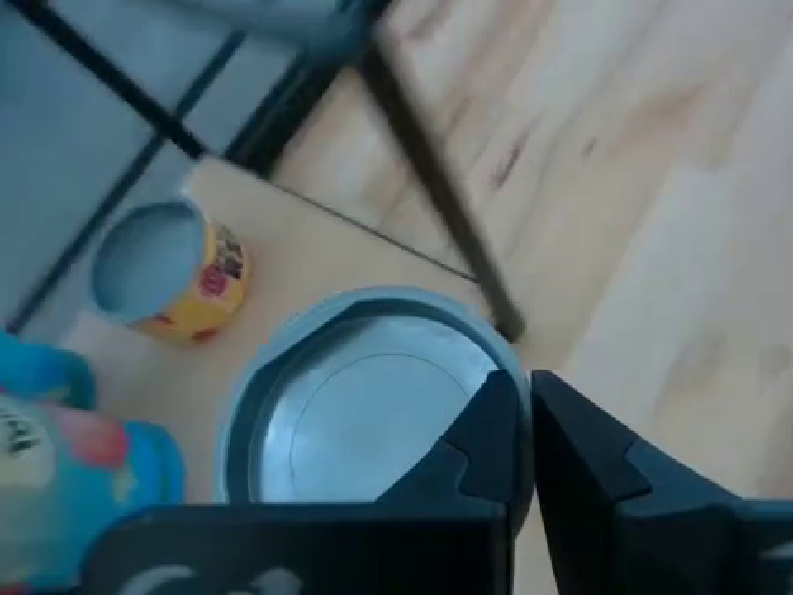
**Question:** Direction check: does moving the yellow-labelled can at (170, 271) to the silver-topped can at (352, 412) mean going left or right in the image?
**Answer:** right

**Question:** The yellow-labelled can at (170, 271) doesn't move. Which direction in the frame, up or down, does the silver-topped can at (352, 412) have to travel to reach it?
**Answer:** up

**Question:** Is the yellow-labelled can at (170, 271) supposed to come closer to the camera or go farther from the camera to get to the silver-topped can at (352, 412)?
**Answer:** closer

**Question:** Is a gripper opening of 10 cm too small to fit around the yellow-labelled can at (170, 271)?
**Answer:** No.

